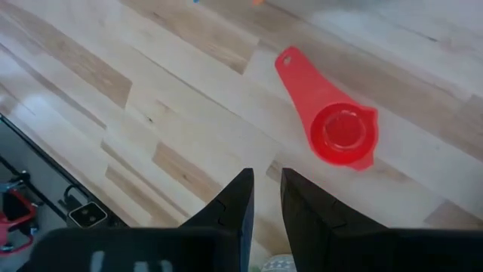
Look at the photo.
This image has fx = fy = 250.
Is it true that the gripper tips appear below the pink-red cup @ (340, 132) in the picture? Yes.
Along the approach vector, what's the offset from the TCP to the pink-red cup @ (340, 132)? It's 13.7 centimeters.
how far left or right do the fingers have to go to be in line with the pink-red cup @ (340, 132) 8.5 centimeters right.
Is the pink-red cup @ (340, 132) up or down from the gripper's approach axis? Move down.
